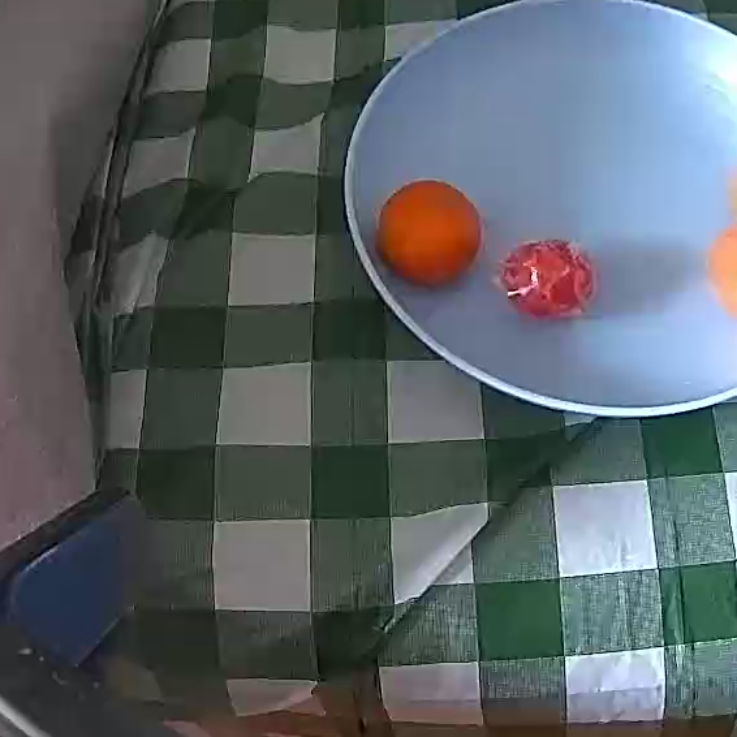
[request] With x increasing to the right across the image, is the x-coordinate of the small orange seen at (429,233) greater than that of the red fruit seen at (544,280)?
[reply] no
[request] Cropping steadily from the left border, which object starts losing pixels first: the small orange seen at (429,233) or the red fruit seen at (544,280)?
[reply] the small orange
[request] Suppose the small orange seen at (429,233) exactly fills one box and the light blue plate seen at (595,121) exactly fills another. Which box holds the light blue plate seen at (595,121), the smaller box or the bigger box?
[reply] the bigger box
